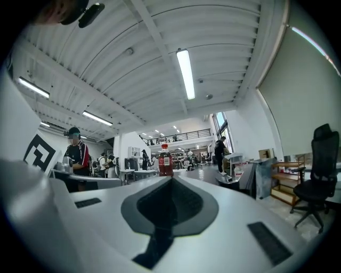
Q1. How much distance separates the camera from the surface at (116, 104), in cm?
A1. Somewhere near 205.5cm.

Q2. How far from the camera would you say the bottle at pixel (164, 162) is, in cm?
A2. I'd estimate 32.4cm.

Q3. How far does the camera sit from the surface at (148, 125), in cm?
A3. 334.1cm, roughly.

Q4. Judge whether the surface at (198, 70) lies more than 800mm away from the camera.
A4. yes

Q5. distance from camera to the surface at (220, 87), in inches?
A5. Roughly 72.2in from the viewpoint.

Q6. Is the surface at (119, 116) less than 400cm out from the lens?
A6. yes

